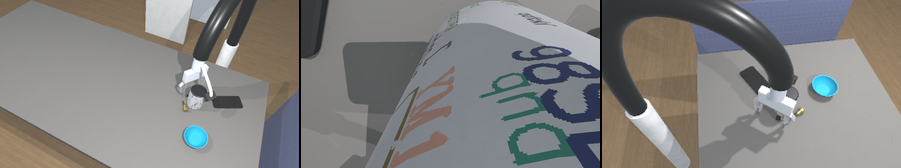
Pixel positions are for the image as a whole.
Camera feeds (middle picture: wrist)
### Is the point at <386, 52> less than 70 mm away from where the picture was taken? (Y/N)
N

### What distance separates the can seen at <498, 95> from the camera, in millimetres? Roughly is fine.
21 mm

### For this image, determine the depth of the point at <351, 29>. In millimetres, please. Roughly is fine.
112 mm

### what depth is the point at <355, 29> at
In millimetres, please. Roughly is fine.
112 mm

